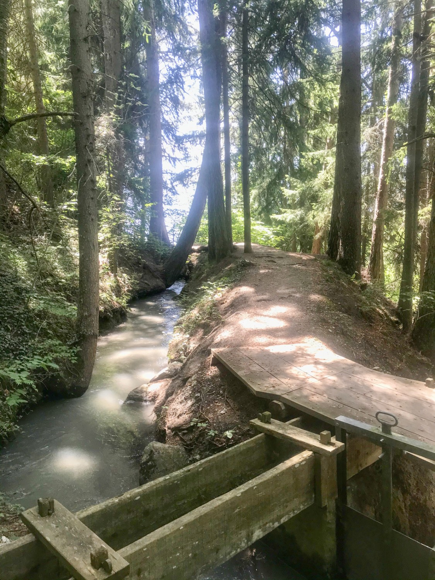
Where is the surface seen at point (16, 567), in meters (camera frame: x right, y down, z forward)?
(-1.30, 1.79, 2.49)

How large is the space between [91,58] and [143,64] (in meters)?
5.19

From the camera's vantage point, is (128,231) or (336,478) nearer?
(336,478)

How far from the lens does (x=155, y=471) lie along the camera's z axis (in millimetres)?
4719

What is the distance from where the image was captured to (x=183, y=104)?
23.0 metres

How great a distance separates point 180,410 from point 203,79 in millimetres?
13217

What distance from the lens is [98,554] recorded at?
2203mm

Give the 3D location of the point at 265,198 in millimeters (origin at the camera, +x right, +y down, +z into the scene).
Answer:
(2324, -4416, 18547)

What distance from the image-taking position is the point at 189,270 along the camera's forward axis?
19.0 m

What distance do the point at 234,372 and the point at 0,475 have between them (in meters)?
3.36

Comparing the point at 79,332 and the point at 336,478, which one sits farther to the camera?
the point at 79,332

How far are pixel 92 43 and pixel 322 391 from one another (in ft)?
59.3

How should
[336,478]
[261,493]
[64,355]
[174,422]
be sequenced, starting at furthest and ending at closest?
[64,355] → [174,422] → [336,478] → [261,493]

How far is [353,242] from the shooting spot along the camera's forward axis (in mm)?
11727

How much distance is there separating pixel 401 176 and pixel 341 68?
4.30 metres

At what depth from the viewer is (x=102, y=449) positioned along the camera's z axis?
5926 millimetres

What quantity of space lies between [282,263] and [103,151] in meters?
6.99

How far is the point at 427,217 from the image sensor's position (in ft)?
40.4

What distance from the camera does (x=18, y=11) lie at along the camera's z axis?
8.76 m

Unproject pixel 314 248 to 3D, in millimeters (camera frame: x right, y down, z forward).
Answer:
(4697, -2022, 18594)

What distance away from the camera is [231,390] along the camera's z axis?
5582 mm

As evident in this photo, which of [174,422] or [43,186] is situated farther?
[43,186]

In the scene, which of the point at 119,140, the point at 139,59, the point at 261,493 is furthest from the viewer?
the point at 139,59
